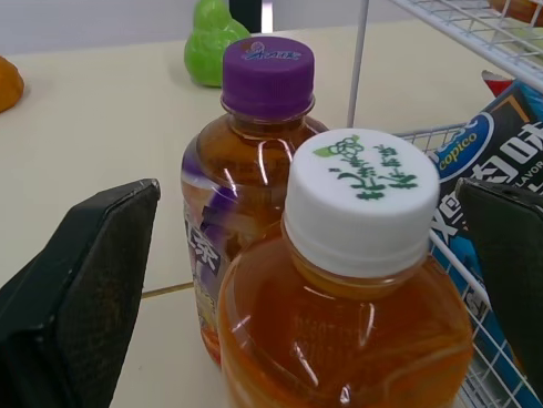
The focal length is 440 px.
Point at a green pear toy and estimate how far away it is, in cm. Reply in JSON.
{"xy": [213, 38], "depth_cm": 42.7}
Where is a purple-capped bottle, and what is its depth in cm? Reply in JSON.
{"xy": [255, 122], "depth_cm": 13.5}
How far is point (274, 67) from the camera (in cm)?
12.8
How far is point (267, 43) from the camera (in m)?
0.139
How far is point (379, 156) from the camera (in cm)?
8.1
